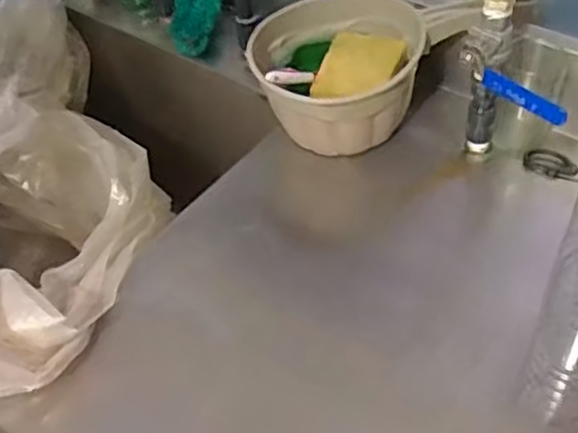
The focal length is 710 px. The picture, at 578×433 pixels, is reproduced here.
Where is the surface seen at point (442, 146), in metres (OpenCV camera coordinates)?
(0.166, -0.076, 0.771)

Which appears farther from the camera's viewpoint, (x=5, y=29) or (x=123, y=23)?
(x=123, y=23)

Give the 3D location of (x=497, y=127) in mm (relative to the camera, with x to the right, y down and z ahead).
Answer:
(213, -91, 723)

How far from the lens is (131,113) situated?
1.159 metres

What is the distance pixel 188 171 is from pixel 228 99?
163mm

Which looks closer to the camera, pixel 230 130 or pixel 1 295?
pixel 1 295

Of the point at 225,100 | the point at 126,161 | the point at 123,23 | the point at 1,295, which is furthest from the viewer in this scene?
the point at 225,100

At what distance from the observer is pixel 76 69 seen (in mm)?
1071

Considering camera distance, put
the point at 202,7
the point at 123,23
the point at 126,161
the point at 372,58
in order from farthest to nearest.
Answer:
the point at 123,23 > the point at 202,7 > the point at 126,161 > the point at 372,58

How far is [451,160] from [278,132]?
0.186 m

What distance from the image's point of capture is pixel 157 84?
3.743 ft

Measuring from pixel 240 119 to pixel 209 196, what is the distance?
50.7 cm

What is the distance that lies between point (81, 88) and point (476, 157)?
651 mm

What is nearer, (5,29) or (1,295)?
(1,295)

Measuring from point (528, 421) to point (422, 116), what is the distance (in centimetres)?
38.5

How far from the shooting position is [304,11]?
79.9 centimetres

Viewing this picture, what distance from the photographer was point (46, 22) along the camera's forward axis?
890mm

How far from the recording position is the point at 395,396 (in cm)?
58.5

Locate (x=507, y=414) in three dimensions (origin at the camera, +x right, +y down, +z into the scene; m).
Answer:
(0.172, 0.156, 0.560)

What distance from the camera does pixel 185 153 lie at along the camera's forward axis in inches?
48.87

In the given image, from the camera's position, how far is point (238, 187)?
71.9 centimetres

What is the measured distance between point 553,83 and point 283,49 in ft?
0.941
